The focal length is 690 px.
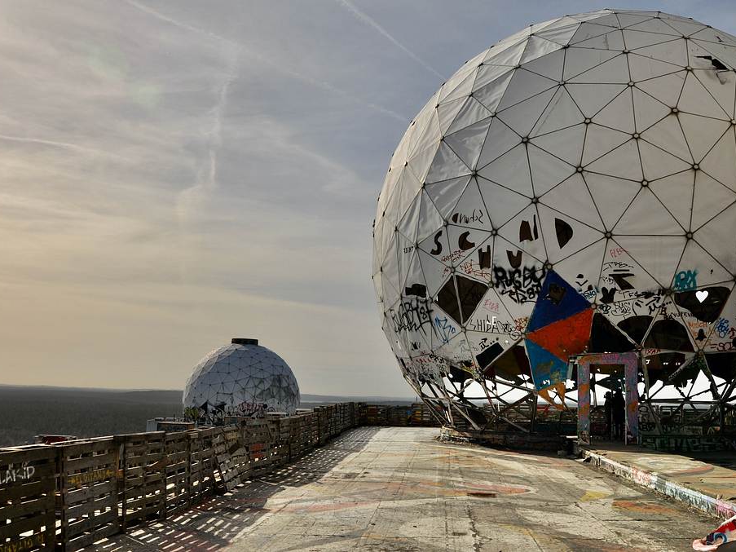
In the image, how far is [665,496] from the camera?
11.5 metres

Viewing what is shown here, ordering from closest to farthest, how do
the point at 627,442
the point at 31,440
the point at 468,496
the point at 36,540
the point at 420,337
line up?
the point at 36,540 → the point at 468,496 → the point at 627,442 → the point at 420,337 → the point at 31,440

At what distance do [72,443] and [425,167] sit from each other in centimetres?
1590

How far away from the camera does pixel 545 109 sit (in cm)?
2038

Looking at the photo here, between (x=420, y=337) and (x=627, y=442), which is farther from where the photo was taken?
(x=420, y=337)

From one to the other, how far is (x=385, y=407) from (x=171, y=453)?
2859 centimetres

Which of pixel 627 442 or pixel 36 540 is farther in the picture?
pixel 627 442

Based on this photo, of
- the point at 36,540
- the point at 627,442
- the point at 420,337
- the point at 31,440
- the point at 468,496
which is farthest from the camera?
the point at 31,440

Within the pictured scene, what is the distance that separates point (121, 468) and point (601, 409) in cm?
1915

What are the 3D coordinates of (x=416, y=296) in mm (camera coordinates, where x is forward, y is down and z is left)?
(22217, 658, -1559)

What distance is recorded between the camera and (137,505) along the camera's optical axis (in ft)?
32.4

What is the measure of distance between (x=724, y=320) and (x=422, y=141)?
35.9 feet

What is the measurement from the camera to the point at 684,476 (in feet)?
40.6

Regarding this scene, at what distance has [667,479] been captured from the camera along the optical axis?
1188 centimetres

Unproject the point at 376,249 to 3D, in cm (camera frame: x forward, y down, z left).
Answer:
(2573, -97, -31)

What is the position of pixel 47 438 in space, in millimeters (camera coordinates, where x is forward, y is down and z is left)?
(16118, 3702, 7294)

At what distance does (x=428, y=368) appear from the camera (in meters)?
23.1

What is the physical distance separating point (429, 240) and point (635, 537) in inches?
538

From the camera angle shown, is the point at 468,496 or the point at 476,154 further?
the point at 476,154

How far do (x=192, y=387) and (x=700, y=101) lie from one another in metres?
32.1

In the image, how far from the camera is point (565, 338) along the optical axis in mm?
19275

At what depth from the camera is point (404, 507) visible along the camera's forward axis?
1088 centimetres

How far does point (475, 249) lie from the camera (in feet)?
66.4
